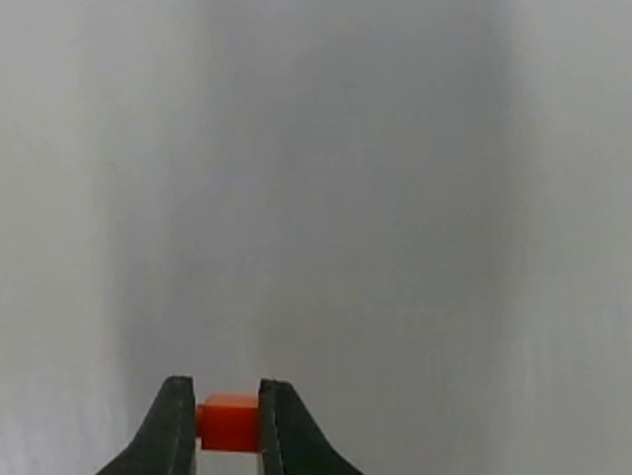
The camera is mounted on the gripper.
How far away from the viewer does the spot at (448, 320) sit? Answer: Approximately 6.8 in.
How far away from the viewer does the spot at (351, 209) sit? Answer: Approximately 6.9 in.
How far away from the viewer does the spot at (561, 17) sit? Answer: Approximately 6.9 in.
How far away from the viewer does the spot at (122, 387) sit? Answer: Approximately 6.9 in.
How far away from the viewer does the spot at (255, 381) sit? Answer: Approximately 6.8 in.
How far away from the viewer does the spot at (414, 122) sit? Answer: Approximately 6.9 in.
